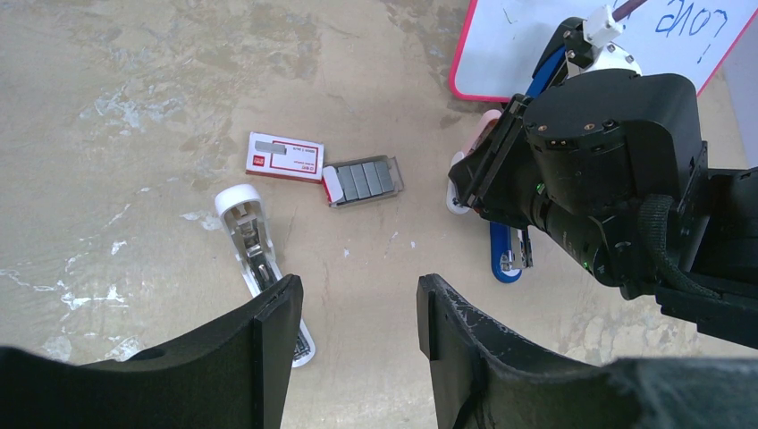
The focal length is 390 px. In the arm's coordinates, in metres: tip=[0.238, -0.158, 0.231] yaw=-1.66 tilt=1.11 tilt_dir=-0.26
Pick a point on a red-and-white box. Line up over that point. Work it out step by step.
Red-and-white box: pixel (288, 158)
Spot straight below the gripper: (295, 302)
Error right in the picture ~ -0.017 m
Error up in the picture ~ 0.129 m
Picture right, in the arm's axes = (cos(yaw), sin(yaw)) = (cos(-1.66), sin(-1.66)) = (-0.089, -0.996)
Picture up, in the arm's axes = (-sin(yaw), cos(yaw)) = (0.996, -0.089)
Move = error right * picture right + error up * picture up = -0.017 * (-0.089, -0.996) + 0.129 * (0.996, -0.089) = (0.130, 0.005) m
New position = tip + move = (0.238, -0.158) + (0.130, 0.005) = (0.368, -0.153) m
Distance to move = sqrt(0.130**2 + 0.005**2) = 0.130 m
Lined up to begin with (within 0.02 m)? 0.130 >= 0.02, so no
